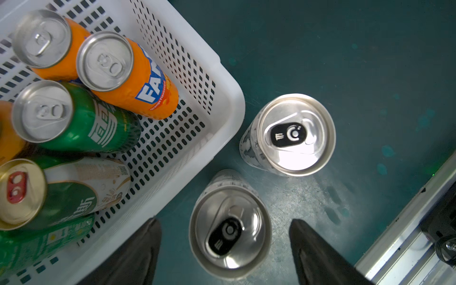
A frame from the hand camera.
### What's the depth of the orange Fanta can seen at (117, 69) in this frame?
Approximately 15 cm

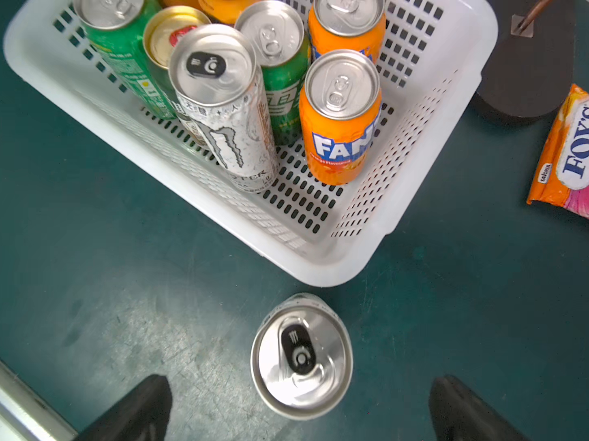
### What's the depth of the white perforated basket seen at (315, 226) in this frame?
Approximately 31 cm

